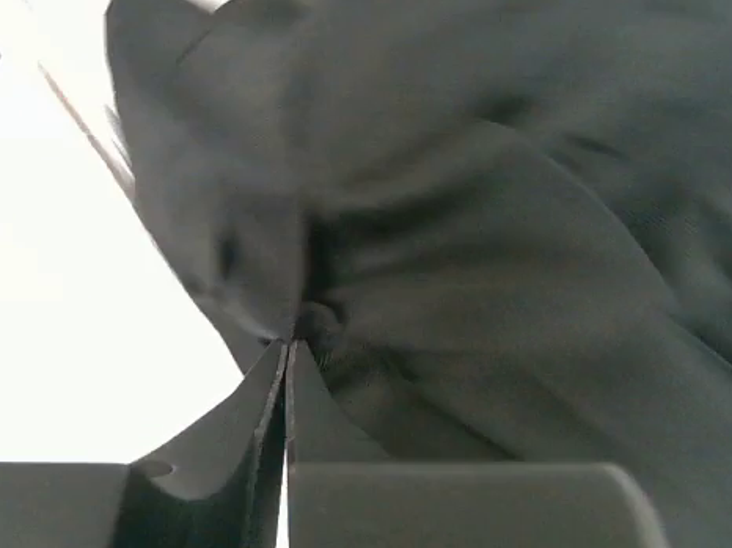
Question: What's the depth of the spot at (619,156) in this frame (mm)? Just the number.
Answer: 258

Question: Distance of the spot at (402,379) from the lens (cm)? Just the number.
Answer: 29.9

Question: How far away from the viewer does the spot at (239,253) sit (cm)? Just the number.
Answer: 30.9

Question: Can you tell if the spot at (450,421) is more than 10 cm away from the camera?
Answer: yes

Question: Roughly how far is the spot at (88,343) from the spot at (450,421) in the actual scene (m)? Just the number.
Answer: 0.275

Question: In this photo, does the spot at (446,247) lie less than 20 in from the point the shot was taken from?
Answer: yes

